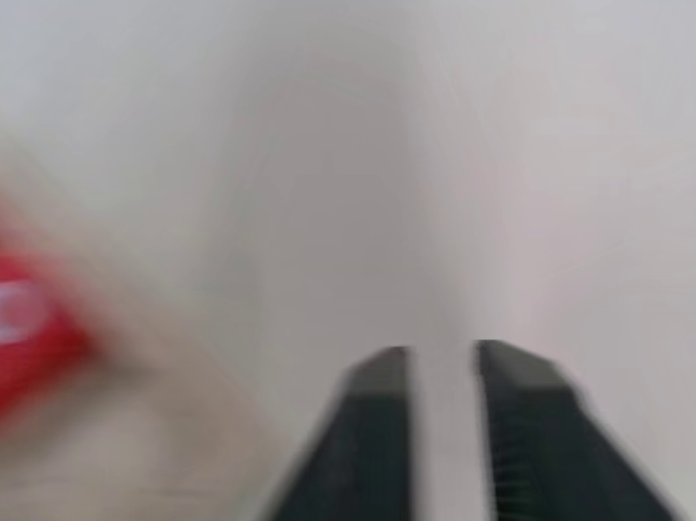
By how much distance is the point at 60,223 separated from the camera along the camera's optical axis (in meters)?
0.169

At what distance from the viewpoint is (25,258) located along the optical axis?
0.164 meters

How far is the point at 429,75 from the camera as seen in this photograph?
196 millimetres

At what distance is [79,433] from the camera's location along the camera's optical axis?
0.142m

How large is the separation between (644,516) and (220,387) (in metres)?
0.097

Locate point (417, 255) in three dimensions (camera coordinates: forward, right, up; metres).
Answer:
(0.161, 0.016, 0.001)

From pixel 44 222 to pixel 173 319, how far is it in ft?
0.145

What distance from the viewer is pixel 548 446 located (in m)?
0.069

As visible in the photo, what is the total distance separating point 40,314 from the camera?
0.155 m

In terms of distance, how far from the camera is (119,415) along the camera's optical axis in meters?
0.142

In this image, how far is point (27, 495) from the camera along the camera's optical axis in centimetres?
13.7

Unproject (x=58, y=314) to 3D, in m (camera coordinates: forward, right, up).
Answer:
(0.155, -0.063, -0.012)

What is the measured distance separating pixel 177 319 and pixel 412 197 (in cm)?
6.3

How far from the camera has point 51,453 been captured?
0.141 metres

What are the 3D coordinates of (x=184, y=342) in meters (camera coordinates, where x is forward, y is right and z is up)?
(0.149, -0.035, -0.018)
